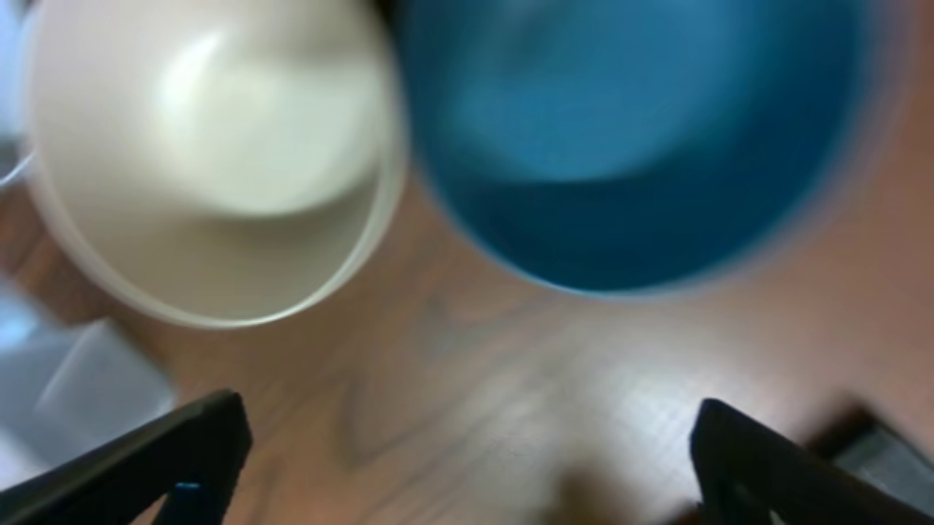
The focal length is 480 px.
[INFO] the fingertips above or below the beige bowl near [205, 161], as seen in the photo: below
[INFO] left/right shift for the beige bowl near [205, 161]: left: 5.7 inches
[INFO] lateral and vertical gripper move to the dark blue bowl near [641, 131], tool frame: right: 3.4 inches; up: 1.3 inches
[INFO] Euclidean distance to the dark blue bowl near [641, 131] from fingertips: 7.4 inches
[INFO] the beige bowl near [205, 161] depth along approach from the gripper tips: 7.5 inches
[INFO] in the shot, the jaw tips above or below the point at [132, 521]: above
